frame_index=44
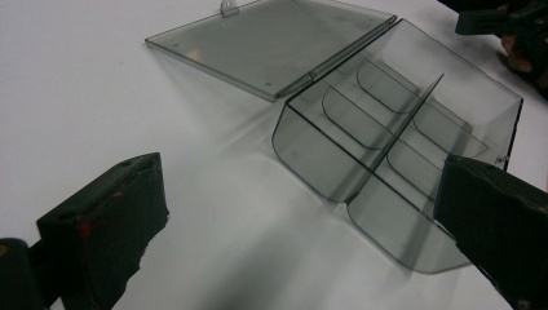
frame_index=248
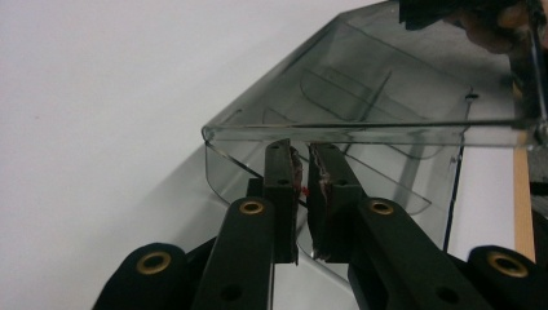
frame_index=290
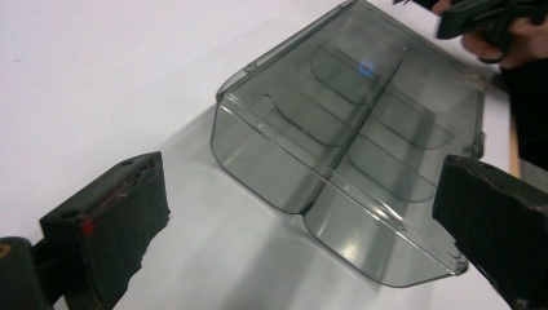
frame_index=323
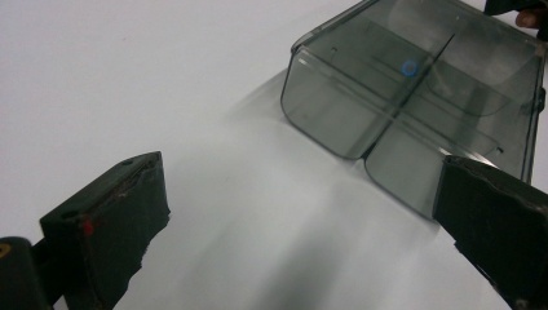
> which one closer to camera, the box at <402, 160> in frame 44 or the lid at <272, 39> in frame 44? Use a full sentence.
Between the box at <402, 160> in frame 44 and the lid at <272, 39> in frame 44, the one closer to the camera is the box.
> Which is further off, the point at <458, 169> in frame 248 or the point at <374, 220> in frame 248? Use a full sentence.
Between the point at <458, 169> in frame 248 and the point at <374, 220> in frame 248, the more distant from the lens is the point at <458, 169> in frame 248.
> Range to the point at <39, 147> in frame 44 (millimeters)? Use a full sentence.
Relative to the camera, the point at <39, 147> in frame 44 sits at a depth of 149 mm.
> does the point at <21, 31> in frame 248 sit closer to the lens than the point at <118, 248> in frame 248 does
no
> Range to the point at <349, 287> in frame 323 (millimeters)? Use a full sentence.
The point at <349, 287> in frame 323 lies at roughly 124 mm from the camera.
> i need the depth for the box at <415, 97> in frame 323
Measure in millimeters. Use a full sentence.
The distance between the camera and the box at <415, 97> in frame 323 comes out to 216 mm.
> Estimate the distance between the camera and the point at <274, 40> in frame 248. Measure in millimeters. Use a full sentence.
The point at <274, 40> in frame 248 sits 288 mm from the camera.
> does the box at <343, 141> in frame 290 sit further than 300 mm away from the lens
no
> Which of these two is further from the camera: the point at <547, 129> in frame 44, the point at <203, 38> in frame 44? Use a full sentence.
As for the point at <547, 129> in frame 44 and the point at <203, 38> in frame 44, the farther away is the point at <547, 129> in frame 44.
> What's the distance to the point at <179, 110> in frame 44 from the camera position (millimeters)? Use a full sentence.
Relative to the camera, the point at <179, 110> in frame 44 sits at a depth of 185 mm.
